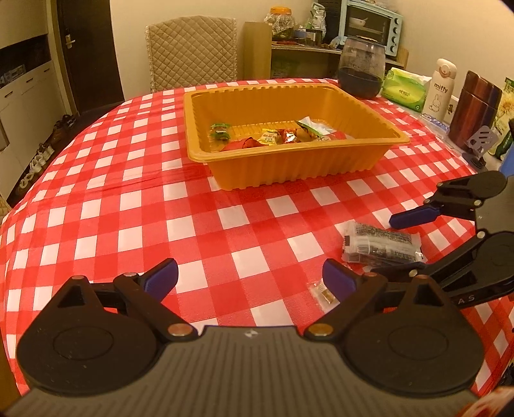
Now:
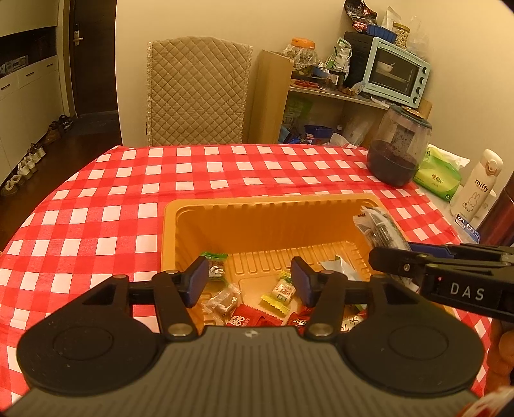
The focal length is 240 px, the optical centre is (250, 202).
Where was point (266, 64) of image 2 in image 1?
[250, 33]
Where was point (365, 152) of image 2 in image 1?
[339, 81]
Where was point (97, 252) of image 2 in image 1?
[132, 141]
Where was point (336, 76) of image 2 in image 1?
[313, 33]
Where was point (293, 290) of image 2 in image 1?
[276, 135]
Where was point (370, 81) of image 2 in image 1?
[345, 35]
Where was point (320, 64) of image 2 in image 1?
[300, 27]
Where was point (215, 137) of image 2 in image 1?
hidden
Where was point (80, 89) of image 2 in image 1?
[79, 88]
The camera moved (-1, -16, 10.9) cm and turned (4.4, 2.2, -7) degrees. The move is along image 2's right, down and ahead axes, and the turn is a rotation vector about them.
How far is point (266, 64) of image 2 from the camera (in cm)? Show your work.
Same point in image 1: (250, 33)
Lens distortion: too large to triangulate
Depth by eye ≈ 96.2 cm
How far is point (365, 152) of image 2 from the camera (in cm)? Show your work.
Same point in image 1: (339, 81)
Lens distortion: too large to triangulate
Depth by eye ≈ 56.4 cm
